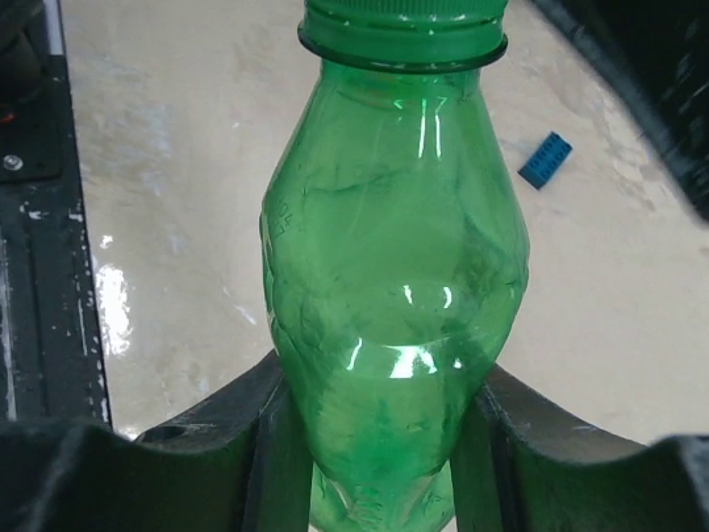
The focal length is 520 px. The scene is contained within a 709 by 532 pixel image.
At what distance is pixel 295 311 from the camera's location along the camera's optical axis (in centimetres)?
9.3

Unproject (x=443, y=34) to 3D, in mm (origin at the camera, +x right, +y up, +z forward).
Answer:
(13, 32, 72)

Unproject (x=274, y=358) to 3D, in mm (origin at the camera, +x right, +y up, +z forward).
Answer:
(-17, -20, 114)

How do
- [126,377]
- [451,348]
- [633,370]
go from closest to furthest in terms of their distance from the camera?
[451,348] → [126,377] → [633,370]

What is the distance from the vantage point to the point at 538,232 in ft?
1.800

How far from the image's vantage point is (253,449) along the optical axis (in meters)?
0.071

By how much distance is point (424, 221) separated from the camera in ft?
0.279

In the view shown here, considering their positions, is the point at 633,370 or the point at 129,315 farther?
the point at 633,370

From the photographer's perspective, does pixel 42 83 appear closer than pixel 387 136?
No

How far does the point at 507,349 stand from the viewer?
19.58 inches

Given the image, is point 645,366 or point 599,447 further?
point 645,366

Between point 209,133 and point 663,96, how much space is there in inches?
18.97

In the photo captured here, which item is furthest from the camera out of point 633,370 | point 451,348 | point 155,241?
point 633,370

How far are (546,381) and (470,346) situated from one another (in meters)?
0.445

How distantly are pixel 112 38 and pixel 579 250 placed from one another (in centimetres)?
53.0

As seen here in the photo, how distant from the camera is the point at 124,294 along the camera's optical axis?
17.72 inches

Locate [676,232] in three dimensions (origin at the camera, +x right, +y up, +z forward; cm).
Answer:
(38.2, 4.0, 58.6)

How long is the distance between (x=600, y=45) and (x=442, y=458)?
86 mm

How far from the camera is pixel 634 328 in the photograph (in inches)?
20.96

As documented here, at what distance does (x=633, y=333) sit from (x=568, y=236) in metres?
0.124

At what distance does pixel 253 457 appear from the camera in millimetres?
70

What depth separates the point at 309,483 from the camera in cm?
12.2
